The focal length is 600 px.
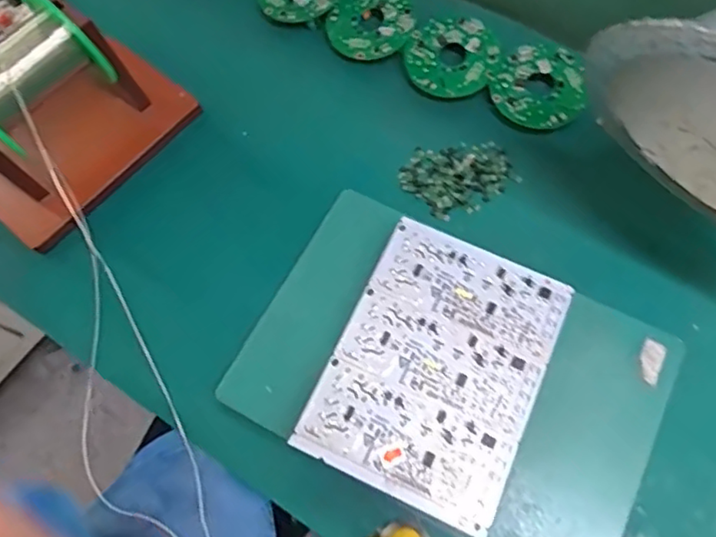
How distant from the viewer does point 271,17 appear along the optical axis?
1.427 ft

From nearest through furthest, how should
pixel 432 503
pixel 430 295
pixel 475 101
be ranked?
pixel 432 503 → pixel 430 295 → pixel 475 101

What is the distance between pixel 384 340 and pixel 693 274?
0.618 feet

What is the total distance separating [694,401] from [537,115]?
0.192 meters

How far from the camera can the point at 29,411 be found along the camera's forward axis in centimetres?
118.7

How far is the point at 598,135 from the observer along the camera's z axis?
0.366m

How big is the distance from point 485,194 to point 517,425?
0.469ft

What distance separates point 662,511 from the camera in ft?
0.984

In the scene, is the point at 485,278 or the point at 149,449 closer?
the point at 485,278

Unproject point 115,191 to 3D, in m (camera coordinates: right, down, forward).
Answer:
(-0.158, -0.052, 0.410)

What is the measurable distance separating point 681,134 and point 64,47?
35.6 cm

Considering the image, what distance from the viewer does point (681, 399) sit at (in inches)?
12.62

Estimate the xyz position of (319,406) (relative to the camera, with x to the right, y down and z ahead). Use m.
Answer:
(-0.018, 0.070, 0.316)

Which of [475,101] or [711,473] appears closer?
[711,473]

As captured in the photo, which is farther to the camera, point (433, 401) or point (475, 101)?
point (475, 101)

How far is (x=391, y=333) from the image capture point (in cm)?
32.6

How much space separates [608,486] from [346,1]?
1.160ft

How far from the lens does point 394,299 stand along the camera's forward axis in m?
0.331

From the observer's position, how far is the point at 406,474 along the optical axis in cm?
30.3

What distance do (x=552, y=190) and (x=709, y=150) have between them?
9.4 centimetres

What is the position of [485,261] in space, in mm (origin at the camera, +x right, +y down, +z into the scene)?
(72, -4, 334)

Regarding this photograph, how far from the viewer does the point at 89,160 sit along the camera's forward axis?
1.305ft

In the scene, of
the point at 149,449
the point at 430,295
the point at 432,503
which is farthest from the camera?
the point at 149,449
